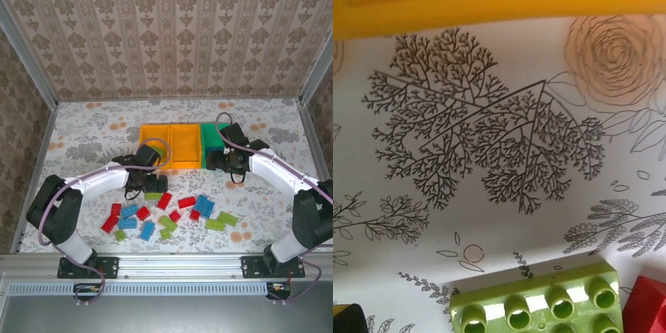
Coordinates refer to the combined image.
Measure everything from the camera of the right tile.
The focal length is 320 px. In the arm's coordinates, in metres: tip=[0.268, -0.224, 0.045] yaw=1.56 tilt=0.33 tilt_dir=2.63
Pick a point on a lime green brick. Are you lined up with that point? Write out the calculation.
Lime green brick: at (534, 319)
Where the gripper would land: (508, 279)
Offset right in the picture ≈ 0.009 m
Offset up in the picture ≈ -0.014 m
Picture right, in the arm's axes = (cos(yaw), sin(yaw)) = (cos(1.56), sin(1.56)) = (0.011, 1.000)
Picture up, in the arm's axes = (-sin(yaw), cos(yaw)) = (-1.000, 0.011)
Move = offset right · picture right + offset up · picture up = 0.009 · (0.011, 1.000) + (-0.014) · (-1.000, 0.011) = (0.014, 0.009) m
New position = tip + move = (0.268, -0.224) + (0.014, 0.009) = (0.282, -0.215) m
Distance to move = √(0.014² + 0.009²) = 0.017 m
Lined up (within 0.02 m)? 0.017 < 0.02, so yes
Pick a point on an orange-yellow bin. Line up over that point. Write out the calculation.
Orange-yellow bin: at (497, 12)
Where the gripper would land: (508, 279)
Offset right in the picture ≈ -0.002 m
Offset up in the picture ≈ 0.092 m
Picture right, in the arm's axes = (cos(yaw), sin(yaw)) = (cos(1.56), sin(1.56)) = (0.011, 1.000)
Picture up, in the arm's axes = (-sin(yaw), cos(yaw)) = (-1.000, 0.011)
Move = offset right · picture right + offset up · picture up = -0.002 · (0.011, 1.000) + 0.092 · (-1.000, 0.011) = (-0.092, -0.001) m
New position = tip + move = (0.268, -0.224) + (-0.092, -0.001) = (0.176, -0.225) m
Distance to move = √((-0.092)² + (-0.001)²) = 0.092 m
Already lined up (within 0.02 m)? 0.092 ≥ 0.02, so no
